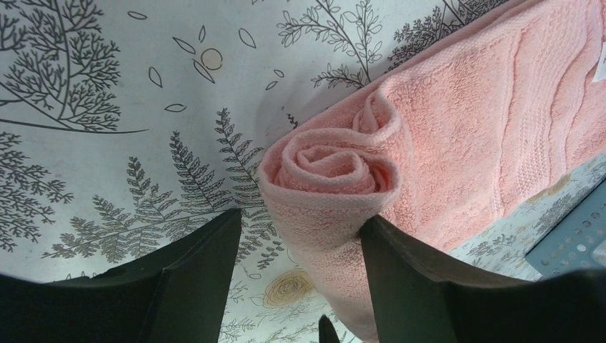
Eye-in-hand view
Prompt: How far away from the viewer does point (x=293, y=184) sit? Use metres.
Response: 0.121 m

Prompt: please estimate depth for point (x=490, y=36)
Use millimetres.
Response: 142 mm

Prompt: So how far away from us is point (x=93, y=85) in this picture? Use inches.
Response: 3.7 in

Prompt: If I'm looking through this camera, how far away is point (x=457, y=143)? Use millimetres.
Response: 171 mm

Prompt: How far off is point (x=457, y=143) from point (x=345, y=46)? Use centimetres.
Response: 9.0 cm

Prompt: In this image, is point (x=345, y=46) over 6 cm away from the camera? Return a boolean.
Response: True

